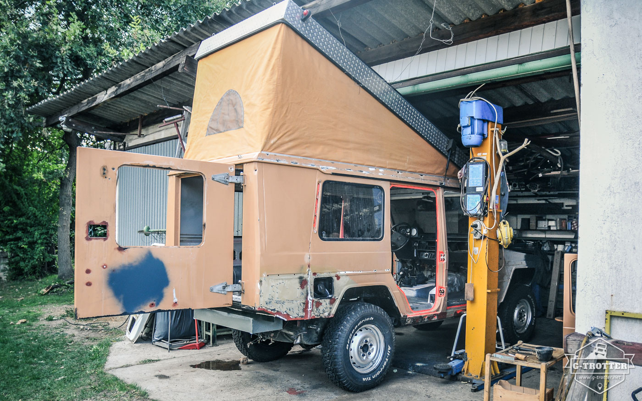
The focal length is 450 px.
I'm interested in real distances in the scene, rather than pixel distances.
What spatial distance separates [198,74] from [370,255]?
285 centimetres

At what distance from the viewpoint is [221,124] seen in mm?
4719

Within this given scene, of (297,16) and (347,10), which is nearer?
(297,16)

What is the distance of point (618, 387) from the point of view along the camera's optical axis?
350 cm

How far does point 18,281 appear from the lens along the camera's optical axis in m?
14.1

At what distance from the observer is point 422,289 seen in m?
6.41

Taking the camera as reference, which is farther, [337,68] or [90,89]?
[90,89]

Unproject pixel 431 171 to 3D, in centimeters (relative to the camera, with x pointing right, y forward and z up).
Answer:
(142, 583, 37)

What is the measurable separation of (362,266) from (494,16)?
3277 mm

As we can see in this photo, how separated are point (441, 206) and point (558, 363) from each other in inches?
102

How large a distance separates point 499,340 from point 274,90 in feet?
15.5

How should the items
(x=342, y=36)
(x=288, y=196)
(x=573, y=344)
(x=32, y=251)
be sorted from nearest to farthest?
(x=573, y=344)
(x=288, y=196)
(x=342, y=36)
(x=32, y=251)

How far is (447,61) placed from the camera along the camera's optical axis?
19.2ft

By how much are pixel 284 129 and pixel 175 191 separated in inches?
59.0

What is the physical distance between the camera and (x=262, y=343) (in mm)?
5844

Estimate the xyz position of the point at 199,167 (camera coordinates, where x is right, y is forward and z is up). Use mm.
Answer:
(-1081, 4035, 293)

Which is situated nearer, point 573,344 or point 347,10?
point 573,344

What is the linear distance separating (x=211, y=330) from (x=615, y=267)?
527 cm

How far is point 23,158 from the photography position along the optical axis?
585 inches

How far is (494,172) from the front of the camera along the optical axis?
5379 millimetres

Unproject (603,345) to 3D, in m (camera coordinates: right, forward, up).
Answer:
(1.82, 2.93, -0.93)

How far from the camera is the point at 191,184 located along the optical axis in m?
5.02

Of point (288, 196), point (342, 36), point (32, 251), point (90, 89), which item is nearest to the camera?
point (288, 196)
